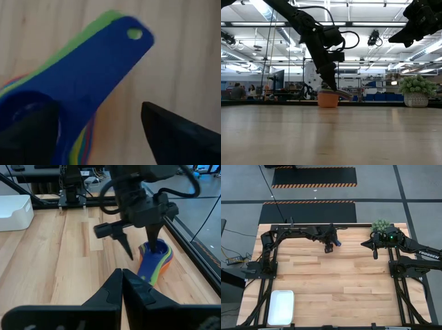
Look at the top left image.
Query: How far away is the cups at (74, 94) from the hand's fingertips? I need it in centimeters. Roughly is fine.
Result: The gap between the jaw tips and the cups at (74, 94) is about 2 cm.
